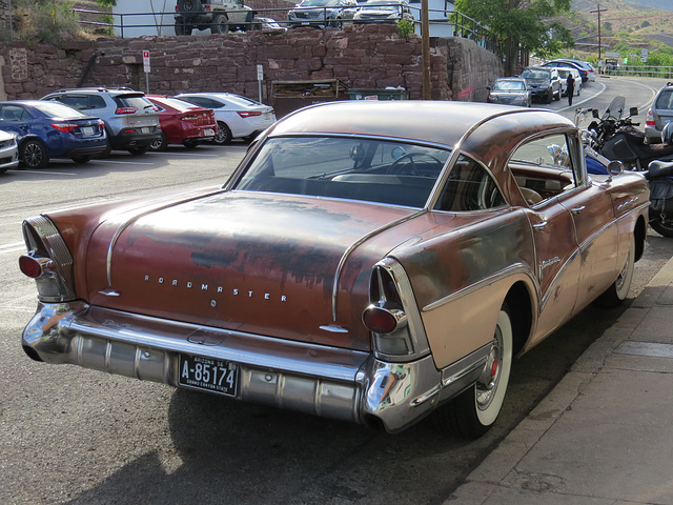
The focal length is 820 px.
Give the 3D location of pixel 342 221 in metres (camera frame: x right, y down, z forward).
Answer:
(0.03, -0.14, 3.83)

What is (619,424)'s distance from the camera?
13.3 feet

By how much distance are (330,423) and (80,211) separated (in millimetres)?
1680

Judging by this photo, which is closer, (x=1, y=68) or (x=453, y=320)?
(x=453, y=320)

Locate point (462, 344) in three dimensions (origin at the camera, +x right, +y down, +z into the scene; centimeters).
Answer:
(55, 40, 356)

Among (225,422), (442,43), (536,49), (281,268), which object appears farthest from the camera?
(536,49)

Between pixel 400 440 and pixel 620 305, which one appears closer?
pixel 400 440

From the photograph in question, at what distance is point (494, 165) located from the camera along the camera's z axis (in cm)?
437

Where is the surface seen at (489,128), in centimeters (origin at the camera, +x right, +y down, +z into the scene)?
(84, -68, 451)

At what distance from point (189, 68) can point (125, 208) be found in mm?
30749

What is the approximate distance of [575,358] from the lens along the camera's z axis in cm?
538

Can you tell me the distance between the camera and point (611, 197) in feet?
18.4

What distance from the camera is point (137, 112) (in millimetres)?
19344

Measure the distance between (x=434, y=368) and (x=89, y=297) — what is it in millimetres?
1730

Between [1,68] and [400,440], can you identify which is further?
[1,68]

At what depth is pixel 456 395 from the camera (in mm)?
3609

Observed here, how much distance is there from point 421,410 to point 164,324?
48.5 inches

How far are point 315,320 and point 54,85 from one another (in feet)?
106

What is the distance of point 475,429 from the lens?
154 inches

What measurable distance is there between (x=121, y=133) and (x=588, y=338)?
50.4 ft

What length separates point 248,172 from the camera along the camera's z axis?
477cm

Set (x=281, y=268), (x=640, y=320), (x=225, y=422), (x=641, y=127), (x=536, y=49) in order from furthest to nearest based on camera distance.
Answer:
1. (x=536, y=49)
2. (x=641, y=127)
3. (x=640, y=320)
4. (x=225, y=422)
5. (x=281, y=268)

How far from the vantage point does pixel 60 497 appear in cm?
345
